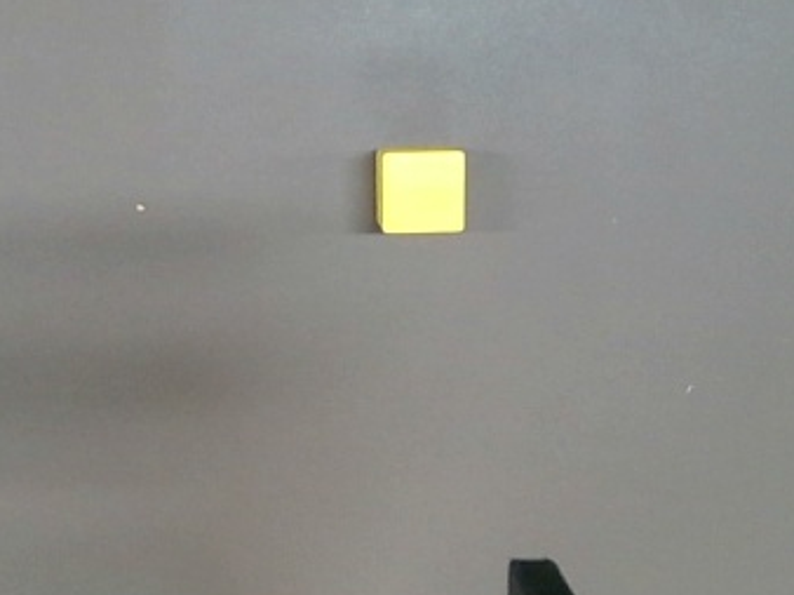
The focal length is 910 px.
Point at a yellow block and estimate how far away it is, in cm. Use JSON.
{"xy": [419, 179], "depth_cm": 55.0}
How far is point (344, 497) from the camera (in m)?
0.63
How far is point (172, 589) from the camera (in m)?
0.65
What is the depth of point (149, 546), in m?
0.64
